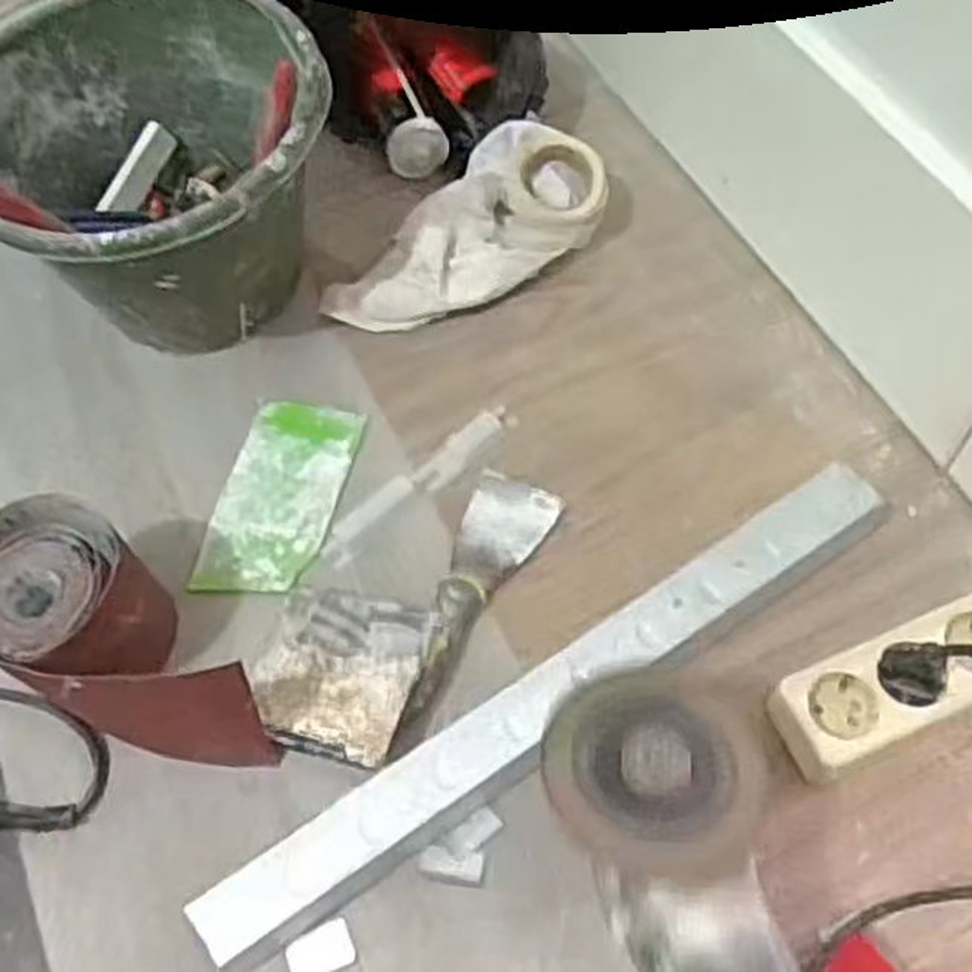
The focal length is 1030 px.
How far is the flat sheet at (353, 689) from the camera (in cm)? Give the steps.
Opposite edges: (358, 594), (312, 754)
Real size across the line of sight: about 10.1 cm
Size in the image = sqrt((358 - 312)^2 + (754 - 594)^2) = 166 px
Distance from the camera = focal length * real size / size in the image = 1030 * 10.1 / 166 = 62.7 cm
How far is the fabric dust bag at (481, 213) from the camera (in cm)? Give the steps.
Opposite edges: (377, 333), (581, 140)
Real size across the line of sight: about 21.1 cm
Size in the image = sqrt((581 - 377)^2 + (333 - 140)^2) = 281 px
Distance from the camera = focal length * real size / size in the image = 1030 * 21.1 / 281 = 77.3 cm
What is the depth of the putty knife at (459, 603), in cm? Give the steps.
Opposite edges: (551, 492), (387, 757)
Real size across the line of sight: about 19.4 cm
Size in the image = sqrt((551 - 387)^2 + (757 - 492)^2) = 312 px
Distance from the camera = focal length * real size / size in the image = 1030 * 19.4 / 312 = 64.0 cm
